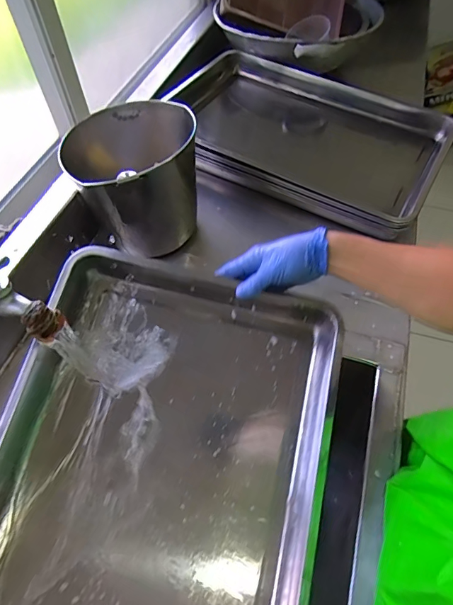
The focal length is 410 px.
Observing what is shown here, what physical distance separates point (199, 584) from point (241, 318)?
1.104ft

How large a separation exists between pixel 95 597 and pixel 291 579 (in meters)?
0.23

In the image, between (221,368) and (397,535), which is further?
(221,368)

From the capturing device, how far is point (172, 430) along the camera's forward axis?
544 millimetres

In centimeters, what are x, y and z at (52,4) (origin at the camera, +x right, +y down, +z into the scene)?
(-26.6, -45.3, 61.9)

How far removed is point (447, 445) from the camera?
1.273 ft

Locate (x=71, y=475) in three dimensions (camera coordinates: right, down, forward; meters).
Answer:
(-0.193, 0.215, 0.505)

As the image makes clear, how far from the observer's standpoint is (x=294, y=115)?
1.05 m

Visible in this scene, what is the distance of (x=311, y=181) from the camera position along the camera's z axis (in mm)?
1259

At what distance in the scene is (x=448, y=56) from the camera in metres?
2.05

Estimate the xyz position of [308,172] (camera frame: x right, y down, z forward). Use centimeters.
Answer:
(24.8, -39.4, 123.3)

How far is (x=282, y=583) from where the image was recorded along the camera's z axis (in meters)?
0.49

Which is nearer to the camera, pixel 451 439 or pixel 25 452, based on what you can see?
pixel 451 439

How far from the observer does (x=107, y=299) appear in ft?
1.94

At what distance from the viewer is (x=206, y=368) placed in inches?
22.44

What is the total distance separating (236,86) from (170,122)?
1.478 feet

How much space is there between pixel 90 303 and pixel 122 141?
316 millimetres

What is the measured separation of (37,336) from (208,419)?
24.5 centimetres

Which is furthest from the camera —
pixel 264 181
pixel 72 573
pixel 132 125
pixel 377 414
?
pixel 264 181

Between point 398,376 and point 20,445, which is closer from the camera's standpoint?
point 20,445

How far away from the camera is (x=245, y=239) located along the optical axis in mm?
840

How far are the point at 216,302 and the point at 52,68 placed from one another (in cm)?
49.0

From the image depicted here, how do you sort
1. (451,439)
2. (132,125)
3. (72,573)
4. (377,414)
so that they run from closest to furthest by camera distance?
1. (451,439)
2. (72,573)
3. (377,414)
4. (132,125)
